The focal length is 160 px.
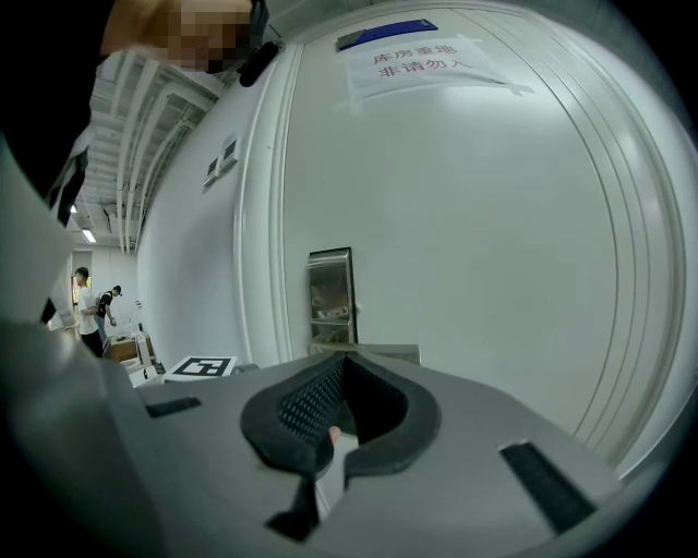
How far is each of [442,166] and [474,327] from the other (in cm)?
21.2

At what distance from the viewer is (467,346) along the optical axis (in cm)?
17.1

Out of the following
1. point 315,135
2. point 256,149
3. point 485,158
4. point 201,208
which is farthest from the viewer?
point 201,208

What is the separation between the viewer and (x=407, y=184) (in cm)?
19.8

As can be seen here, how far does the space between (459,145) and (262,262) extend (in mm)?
363

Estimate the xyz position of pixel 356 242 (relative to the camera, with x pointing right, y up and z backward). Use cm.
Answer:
(0.9, 4.4, -22.6)

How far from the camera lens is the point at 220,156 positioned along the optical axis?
1.242 feet

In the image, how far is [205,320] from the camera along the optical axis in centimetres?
40.7

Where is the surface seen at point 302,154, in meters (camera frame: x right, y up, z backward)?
(-0.088, 0.226, -0.264)

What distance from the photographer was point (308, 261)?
25.5 cm

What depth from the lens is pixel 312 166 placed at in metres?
0.255

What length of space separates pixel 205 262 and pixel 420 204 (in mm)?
558

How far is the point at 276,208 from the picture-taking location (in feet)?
0.913

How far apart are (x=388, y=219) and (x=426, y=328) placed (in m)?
0.149

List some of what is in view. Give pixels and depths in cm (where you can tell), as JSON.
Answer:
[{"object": "door", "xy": [468, 284], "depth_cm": 17.2}, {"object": "blue strip", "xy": [387, 33]}, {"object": "white paper sign", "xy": [424, 61]}]

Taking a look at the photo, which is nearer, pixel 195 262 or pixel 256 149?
pixel 256 149

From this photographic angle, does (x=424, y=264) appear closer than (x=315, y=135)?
Yes

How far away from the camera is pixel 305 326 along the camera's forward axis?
10.12 inches
